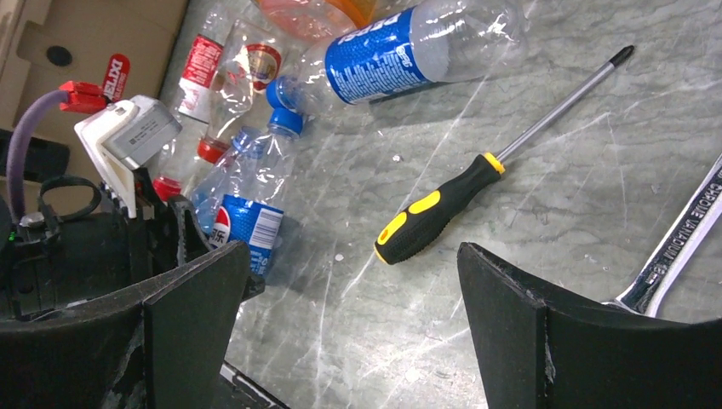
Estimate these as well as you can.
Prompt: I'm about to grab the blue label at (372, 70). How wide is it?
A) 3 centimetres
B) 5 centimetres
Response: B

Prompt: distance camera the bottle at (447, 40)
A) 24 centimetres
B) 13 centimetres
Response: A

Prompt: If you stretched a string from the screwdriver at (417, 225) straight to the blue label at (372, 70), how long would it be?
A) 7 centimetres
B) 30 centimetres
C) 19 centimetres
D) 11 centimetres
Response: D

